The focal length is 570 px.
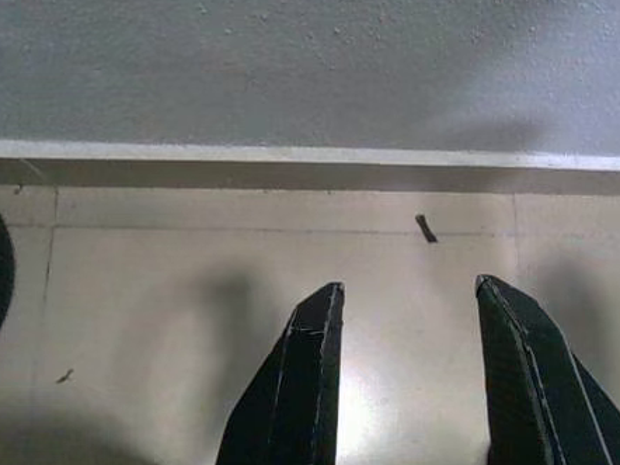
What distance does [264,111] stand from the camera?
1.741ft

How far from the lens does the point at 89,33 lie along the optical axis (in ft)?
1.353

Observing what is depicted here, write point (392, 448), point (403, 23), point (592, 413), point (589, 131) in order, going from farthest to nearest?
point (392, 448), point (589, 131), point (403, 23), point (592, 413)

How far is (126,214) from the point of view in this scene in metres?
0.716

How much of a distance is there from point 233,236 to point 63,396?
266mm

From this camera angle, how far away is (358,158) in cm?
62.5

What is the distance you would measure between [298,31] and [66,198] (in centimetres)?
43.7

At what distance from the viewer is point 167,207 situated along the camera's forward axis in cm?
71.9

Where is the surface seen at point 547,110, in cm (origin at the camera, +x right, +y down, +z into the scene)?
(22.1, -11.4, 51.9)

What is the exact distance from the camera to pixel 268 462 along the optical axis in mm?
70

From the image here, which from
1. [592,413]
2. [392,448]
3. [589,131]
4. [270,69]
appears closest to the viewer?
[592,413]

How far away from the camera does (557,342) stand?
82 mm

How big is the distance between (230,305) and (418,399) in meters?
0.252

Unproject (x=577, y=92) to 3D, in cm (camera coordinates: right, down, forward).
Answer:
(23.3, -12.3, 48.5)

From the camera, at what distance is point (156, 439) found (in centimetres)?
66.0

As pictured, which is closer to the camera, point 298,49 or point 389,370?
point 298,49

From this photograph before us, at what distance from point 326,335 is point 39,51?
432 mm

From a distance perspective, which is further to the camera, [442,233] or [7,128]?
[442,233]

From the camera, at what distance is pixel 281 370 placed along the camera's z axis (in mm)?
84

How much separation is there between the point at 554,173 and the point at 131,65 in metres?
0.481

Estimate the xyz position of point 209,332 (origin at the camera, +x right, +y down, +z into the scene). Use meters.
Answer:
(-0.119, 0.119, 0.688)

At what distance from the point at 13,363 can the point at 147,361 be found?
15.2 centimetres

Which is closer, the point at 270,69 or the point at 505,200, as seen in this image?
the point at 270,69
